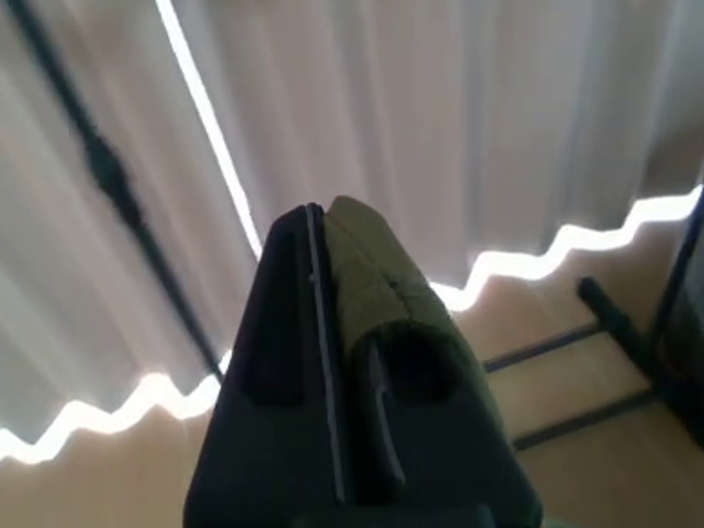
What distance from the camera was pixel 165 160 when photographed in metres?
0.88

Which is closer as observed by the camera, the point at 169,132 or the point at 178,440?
the point at 169,132

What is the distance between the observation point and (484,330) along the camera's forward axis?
1.28 metres

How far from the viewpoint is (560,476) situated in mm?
1089

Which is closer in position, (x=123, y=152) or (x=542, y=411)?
(x=123, y=152)

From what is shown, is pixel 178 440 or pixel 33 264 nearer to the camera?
pixel 33 264

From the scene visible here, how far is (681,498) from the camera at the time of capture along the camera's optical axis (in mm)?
1049

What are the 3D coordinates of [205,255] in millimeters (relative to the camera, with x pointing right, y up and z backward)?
(-267, 15, -1038)

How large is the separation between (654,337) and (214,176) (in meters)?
0.83

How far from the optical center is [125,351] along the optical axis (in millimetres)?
1158

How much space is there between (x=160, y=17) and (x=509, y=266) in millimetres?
908

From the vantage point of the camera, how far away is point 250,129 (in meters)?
0.89

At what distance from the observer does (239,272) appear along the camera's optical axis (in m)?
1.08

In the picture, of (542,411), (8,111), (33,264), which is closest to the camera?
(8,111)

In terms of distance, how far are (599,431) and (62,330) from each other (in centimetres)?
100.5

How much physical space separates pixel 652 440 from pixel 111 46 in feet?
3.60

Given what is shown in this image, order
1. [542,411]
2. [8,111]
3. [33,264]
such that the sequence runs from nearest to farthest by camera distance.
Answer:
1. [8,111]
2. [33,264]
3. [542,411]

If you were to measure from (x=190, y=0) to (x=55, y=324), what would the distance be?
2.121 ft

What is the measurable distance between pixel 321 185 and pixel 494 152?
0.33 m

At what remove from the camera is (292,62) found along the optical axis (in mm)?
837

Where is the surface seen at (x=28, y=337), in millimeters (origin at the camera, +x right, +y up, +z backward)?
(-608, -138, -1036)

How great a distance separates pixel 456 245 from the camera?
1227mm

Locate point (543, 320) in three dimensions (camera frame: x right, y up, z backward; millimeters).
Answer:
(390, -118, -1278)
